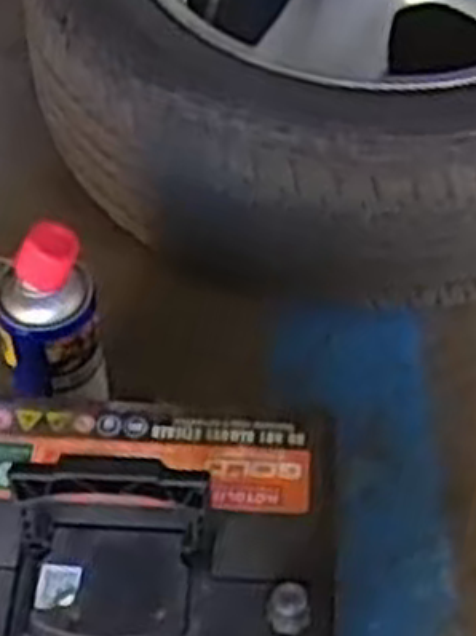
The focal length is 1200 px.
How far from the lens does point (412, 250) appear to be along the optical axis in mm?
867

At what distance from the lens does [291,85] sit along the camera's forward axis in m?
0.840

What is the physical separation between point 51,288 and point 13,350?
6.1cm

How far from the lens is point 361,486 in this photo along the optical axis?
2.817 ft

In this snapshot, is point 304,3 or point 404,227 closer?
point 404,227

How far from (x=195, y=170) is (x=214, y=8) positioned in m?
0.151

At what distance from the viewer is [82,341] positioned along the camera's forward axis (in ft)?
2.487

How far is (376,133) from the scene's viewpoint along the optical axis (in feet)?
2.671

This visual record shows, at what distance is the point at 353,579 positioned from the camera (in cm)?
82.2

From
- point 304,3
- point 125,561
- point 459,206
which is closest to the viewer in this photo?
point 125,561

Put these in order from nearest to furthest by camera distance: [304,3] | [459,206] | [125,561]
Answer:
[125,561] → [459,206] → [304,3]

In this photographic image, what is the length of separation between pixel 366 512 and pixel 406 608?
0.075m

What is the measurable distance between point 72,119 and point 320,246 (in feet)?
0.726

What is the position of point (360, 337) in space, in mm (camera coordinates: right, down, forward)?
(95, 16, 928)

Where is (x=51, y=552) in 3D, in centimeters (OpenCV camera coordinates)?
(-9.7, 12.2, 62.0)

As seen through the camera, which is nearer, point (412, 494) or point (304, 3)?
point (412, 494)

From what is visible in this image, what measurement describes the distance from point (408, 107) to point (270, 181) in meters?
0.108

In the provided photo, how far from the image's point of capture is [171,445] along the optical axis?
65.3 cm

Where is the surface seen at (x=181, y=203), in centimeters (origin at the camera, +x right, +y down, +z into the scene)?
(-4.2, -8.4, 88.8)

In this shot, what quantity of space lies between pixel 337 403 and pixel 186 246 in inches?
6.73

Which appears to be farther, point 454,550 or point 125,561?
point 454,550

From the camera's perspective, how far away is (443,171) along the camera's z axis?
32.01 inches

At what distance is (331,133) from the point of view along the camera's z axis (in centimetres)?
81.5
